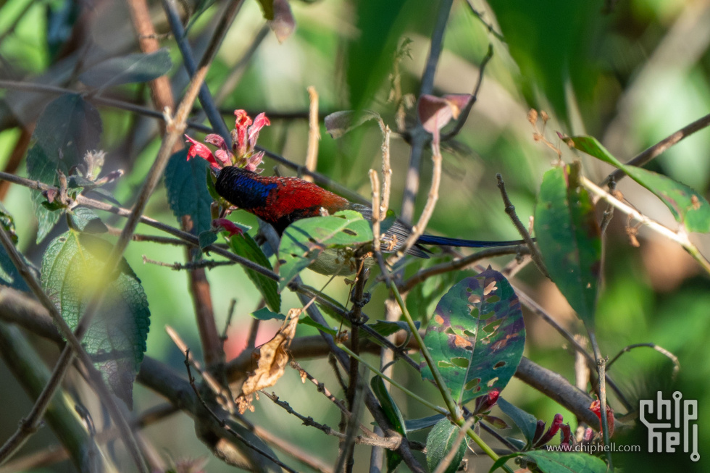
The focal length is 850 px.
Q1. Do you think the pink flower seen at 238,144 or the green leaf seen at 113,313 is bigger in real life?
A1. The green leaf

Q2. What's the grasp width for the pink flower seen at 238,144 in centimetres? A rough figure will do.
A2. 3 cm

Q3. What's the grasp width for the green leaf seen at 113,313 in centimetres? A rough figure will do.
A3. 4 cm

